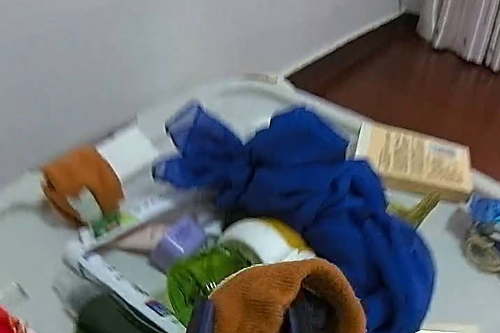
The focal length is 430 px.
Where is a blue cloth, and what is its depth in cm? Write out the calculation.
Location: (303, 172)
Endpoints: (185, 106), (432, 301)
Size in the image = sqrt((432 - 185)**2 + (301 - 106)**2) = 315 px
Actual size ~ 19.2 cm
Distance = focal length * actual size / size in the image = 430 * 19.2 / 315 = 26.2 cm
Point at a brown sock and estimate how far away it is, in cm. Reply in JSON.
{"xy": [268, 326], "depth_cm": 10.4}
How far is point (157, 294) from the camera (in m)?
0.268
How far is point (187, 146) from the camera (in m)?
0.273
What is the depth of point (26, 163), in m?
0.571
